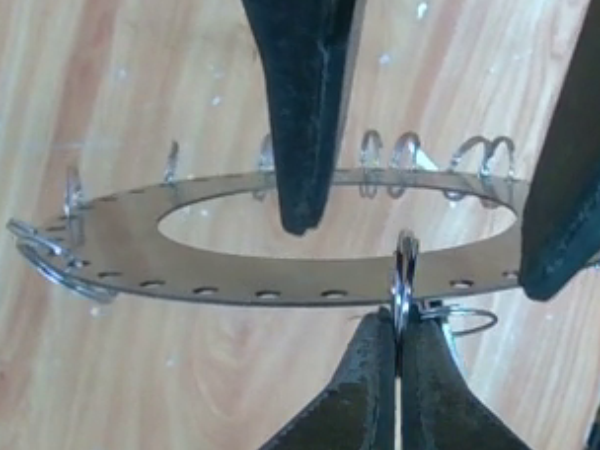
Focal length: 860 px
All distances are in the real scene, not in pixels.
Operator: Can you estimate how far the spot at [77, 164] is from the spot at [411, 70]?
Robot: Best guess: 149 mm.
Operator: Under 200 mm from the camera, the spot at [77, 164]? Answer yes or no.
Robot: No
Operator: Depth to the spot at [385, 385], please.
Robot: Maybe 108 mm.
